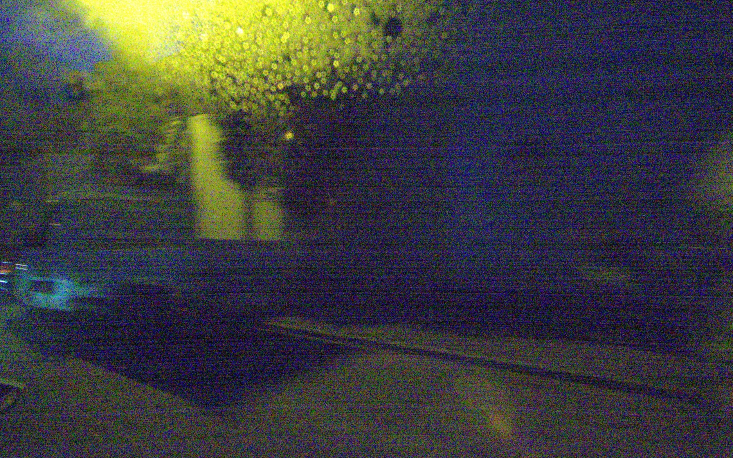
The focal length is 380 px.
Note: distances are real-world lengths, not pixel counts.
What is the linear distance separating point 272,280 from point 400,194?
5010mm

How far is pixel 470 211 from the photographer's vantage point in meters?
8.96

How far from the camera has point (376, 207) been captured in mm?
10354

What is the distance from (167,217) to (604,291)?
731 centimetres

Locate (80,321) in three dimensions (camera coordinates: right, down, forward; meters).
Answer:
(-5.18, 1.61, 6.93)

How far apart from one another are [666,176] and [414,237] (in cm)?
515

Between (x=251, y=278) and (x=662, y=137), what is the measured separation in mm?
7554

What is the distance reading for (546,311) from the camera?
686 centimetres

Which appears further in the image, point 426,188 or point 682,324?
point 426,188

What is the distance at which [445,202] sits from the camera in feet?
30.4

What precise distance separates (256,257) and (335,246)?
5.87 meters

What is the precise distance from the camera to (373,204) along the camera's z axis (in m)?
10.4

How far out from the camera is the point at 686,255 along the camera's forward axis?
6861 millimetres

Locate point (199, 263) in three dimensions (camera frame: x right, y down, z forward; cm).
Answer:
(-195, 38, 448)

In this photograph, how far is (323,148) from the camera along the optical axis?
10334 mm

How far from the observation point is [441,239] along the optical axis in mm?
9223

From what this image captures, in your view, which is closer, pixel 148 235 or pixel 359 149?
pixel 148 235

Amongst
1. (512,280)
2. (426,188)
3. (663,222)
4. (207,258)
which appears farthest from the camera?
(426,188)

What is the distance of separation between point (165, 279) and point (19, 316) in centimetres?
509

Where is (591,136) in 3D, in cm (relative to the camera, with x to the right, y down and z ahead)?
(446, -176, 765)

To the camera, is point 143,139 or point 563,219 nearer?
point 563,219

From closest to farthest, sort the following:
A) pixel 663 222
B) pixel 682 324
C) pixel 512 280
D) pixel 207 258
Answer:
pixel 207 258 → pixel 682 324 → pixel 663 222 → pixel 512 280

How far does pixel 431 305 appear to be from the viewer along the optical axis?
7.61 metres
